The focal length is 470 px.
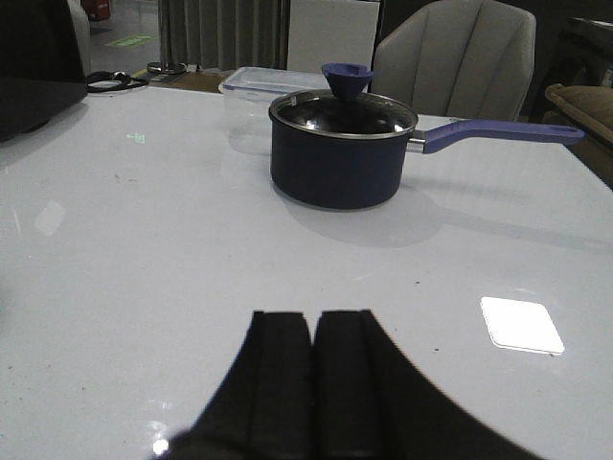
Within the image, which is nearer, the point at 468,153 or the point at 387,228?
the point at 387,228

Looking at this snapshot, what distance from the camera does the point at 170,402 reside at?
0.296 metres

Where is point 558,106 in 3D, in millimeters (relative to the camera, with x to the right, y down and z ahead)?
(858, -376, 1598)

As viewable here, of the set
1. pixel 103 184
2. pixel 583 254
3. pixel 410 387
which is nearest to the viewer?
pixel 410 387

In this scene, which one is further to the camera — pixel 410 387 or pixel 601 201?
pixel 601 201

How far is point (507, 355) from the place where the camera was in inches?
14.09

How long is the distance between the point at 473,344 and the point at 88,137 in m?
0.557

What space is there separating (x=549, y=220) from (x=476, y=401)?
32.0 centimetres

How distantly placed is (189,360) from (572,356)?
11.26 inches

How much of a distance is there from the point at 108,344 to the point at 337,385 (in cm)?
28.9

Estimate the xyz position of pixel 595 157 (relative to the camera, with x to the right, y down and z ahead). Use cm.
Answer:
(82.2, -17.2, 134.0)

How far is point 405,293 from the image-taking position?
1.353 ft

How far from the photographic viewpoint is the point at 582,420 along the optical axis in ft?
1.021

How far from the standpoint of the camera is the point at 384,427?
0.079 metres

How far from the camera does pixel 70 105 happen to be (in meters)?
0.721

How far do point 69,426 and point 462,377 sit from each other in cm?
25.5

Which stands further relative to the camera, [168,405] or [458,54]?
[458,54]

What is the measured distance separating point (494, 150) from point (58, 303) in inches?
25.47

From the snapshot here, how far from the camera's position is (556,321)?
398mm

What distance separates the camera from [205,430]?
74 millimetres

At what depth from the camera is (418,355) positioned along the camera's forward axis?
1.148 ft

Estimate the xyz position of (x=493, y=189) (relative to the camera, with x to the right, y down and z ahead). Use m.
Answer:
(0.250, -0.039, 0.623)

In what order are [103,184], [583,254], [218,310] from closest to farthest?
1. [218,310]
2. [583,254]
3. [103,184]
